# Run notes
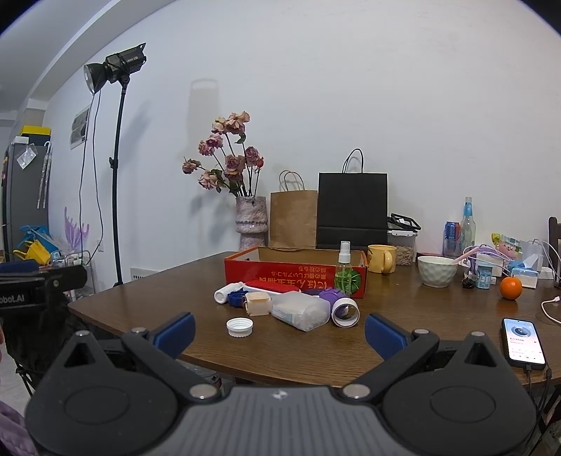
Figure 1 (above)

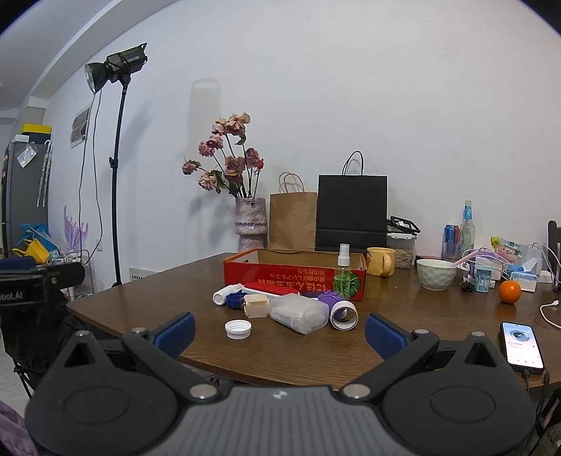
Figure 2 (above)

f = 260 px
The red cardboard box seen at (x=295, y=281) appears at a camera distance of 58.0 centimetres.
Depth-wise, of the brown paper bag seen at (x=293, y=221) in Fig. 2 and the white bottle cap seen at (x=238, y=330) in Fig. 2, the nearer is the white bottle cap.
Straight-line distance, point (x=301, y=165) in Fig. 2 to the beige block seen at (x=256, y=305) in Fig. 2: 75.0 centimetres.
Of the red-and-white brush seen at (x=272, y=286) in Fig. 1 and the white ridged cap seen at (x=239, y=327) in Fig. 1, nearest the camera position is the white ridged cap.
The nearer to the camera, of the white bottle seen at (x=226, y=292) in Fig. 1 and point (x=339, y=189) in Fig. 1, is the white bottle seen at (x=226, y=292) in Fig. 1.
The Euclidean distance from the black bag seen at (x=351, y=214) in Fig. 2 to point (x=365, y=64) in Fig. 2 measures 69.0 centimetres.
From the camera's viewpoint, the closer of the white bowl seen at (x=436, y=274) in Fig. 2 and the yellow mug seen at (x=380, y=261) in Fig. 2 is the white bowl.
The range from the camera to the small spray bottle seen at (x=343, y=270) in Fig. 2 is 49.2 centimetres.
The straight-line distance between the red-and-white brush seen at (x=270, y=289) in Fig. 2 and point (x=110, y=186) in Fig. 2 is 157.3 centimetres.
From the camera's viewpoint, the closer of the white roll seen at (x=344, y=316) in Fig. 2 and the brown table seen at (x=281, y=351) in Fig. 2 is the brown table.
